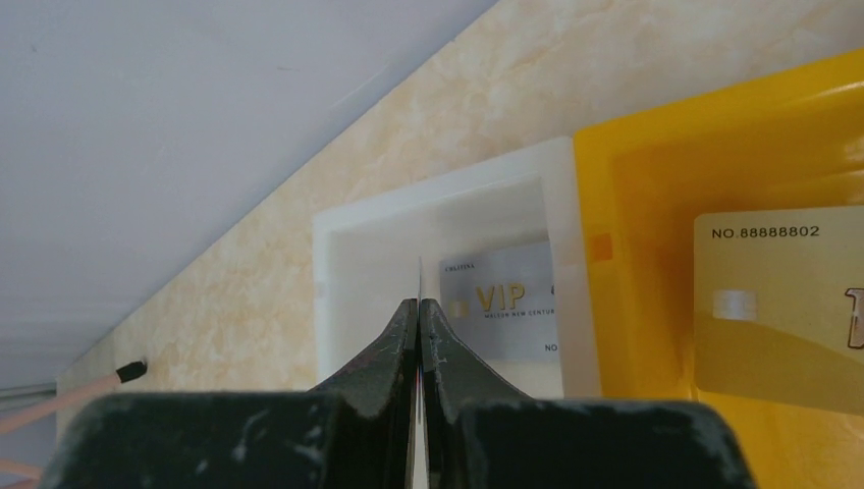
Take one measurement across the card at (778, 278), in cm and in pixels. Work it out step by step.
True span ≈ 5.3 cm
Edges: (778, 210), (778, 401)
Span in pixels = 401 − 210 = 191 px
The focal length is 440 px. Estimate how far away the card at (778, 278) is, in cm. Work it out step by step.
Depth = focal length × true span ÷ span in pixels = 440 × 5.3 ÷ 191 = 12.2 cm
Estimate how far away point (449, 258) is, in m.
0.24
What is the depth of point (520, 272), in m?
0.21
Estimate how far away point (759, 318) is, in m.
0.12
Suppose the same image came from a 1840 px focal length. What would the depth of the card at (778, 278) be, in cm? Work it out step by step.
Depth = focal length × true span ÷ span in pixels = 1840 × 5.3 ÷ 191 = 51.1 cm
